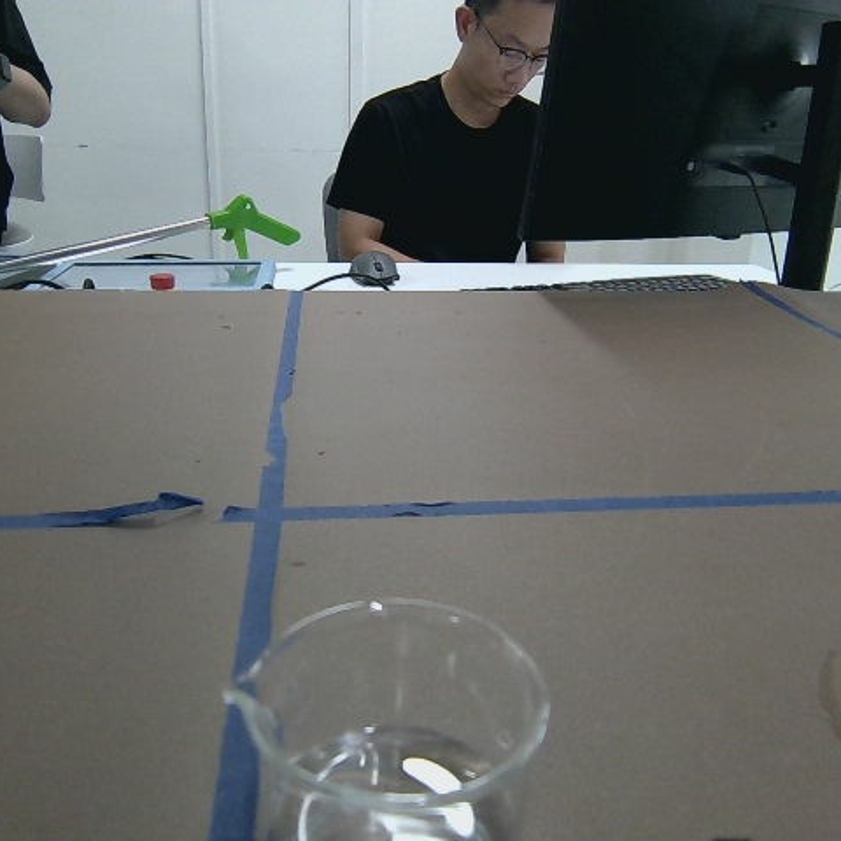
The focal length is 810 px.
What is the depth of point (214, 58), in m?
2.330
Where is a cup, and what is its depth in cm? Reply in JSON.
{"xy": [396, 713], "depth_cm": 21.7}
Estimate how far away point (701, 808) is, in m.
0.190
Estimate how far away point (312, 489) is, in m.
0.341
